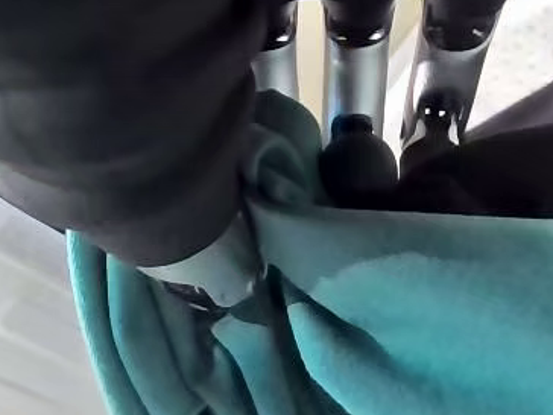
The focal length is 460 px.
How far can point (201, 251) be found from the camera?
0.075m

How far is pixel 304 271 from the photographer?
87 millimetres

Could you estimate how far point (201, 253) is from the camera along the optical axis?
0.246ft

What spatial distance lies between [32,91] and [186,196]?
0.022 metres

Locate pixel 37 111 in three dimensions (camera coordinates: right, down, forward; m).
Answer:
(-0.024, -0.009, 0.048)

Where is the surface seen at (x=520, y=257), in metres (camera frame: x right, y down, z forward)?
(0.043, 0.009, 0.079)

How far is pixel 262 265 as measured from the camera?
0.292 feet

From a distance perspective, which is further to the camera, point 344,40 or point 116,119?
point 344,40

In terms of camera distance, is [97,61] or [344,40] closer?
[97,61]

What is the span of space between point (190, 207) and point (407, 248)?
0.040 m

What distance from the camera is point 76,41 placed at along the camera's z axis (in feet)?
0.144

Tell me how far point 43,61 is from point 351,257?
0.057 m

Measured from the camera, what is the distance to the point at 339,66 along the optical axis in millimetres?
99

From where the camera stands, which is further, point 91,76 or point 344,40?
point 344,40

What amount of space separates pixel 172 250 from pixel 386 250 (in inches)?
1.49

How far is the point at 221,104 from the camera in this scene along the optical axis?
0.193 feet

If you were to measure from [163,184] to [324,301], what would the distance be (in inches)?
1.64

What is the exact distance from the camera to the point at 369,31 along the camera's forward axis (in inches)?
3.56

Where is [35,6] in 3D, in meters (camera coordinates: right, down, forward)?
(-0.020, -0.017, 0.041)

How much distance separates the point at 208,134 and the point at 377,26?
0.048 meters

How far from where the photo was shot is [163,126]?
54 mm
